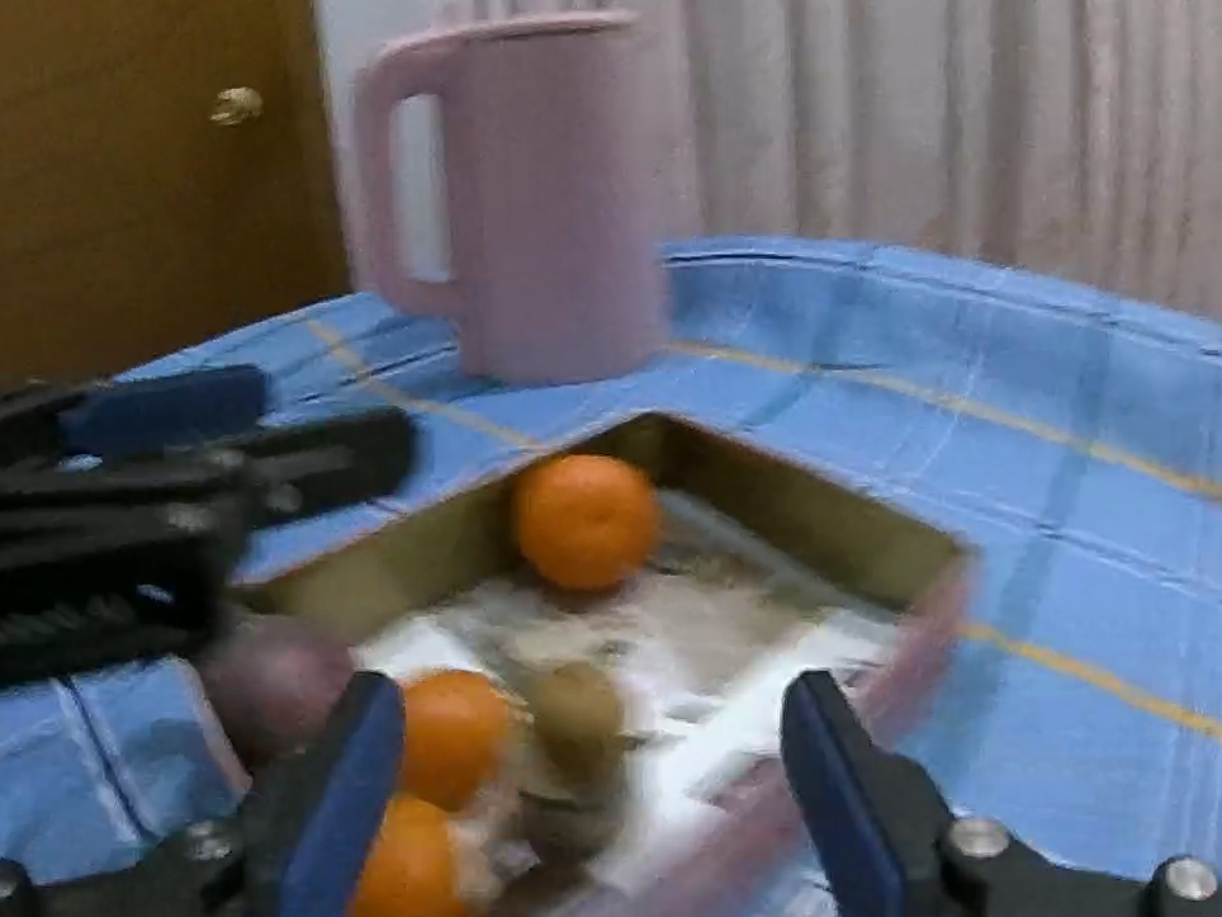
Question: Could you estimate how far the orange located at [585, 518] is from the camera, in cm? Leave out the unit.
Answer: 25.9

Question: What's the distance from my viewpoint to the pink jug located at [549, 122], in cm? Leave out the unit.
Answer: 38.5

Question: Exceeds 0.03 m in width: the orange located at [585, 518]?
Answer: Yes.

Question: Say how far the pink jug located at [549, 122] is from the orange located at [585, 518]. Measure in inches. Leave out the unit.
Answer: 9.6

